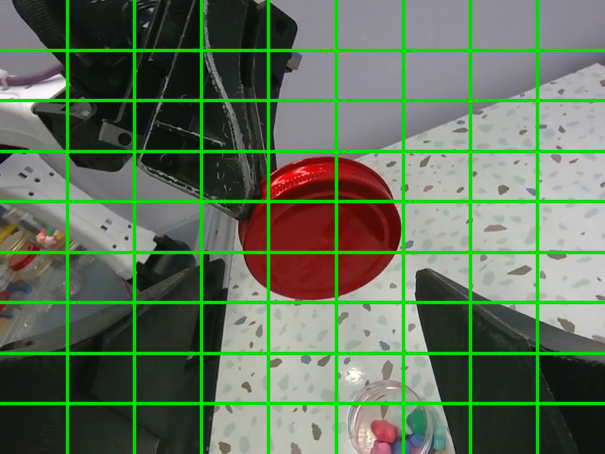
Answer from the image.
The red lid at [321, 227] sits 1 inch from the gripper's fingertips.
